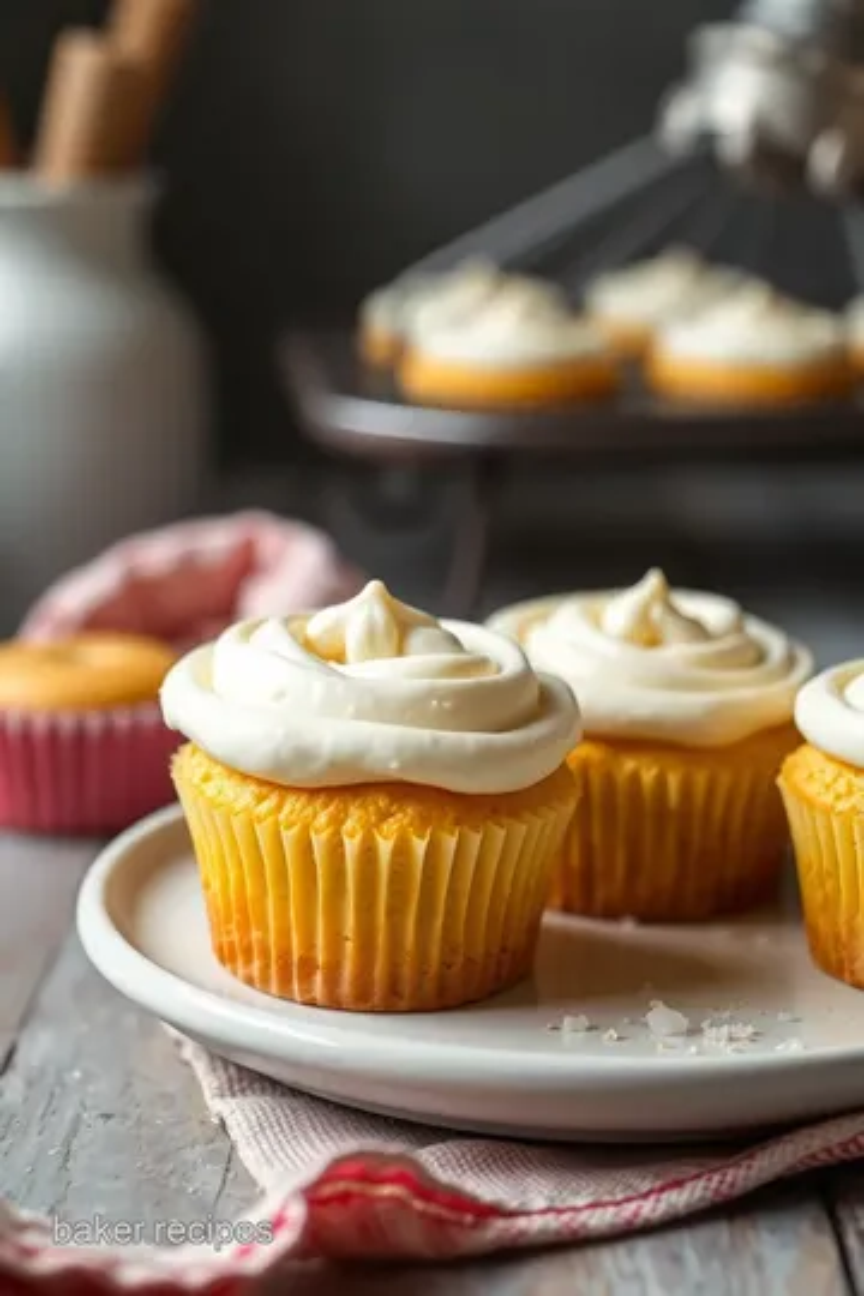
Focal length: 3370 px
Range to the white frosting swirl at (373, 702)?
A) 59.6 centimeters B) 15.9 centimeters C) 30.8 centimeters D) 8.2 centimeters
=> A
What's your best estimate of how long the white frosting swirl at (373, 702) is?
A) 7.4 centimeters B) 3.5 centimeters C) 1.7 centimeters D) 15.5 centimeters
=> A
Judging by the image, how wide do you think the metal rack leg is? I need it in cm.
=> 1.0 centimeters
